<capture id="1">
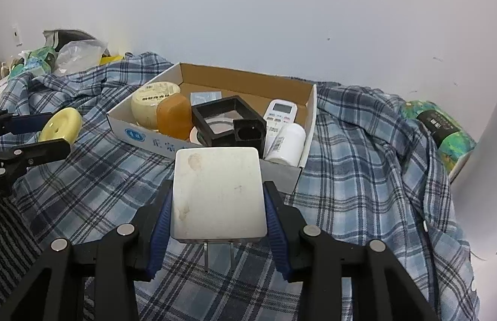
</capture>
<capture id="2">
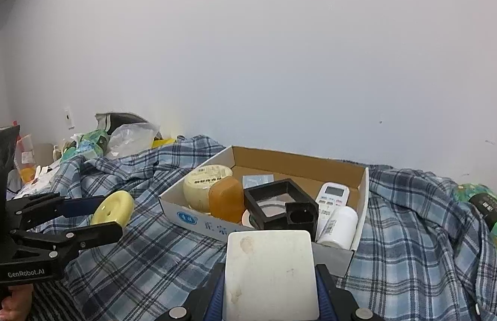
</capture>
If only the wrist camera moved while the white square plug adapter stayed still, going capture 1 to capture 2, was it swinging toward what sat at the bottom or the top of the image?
The top

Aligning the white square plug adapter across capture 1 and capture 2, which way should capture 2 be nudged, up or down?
Up

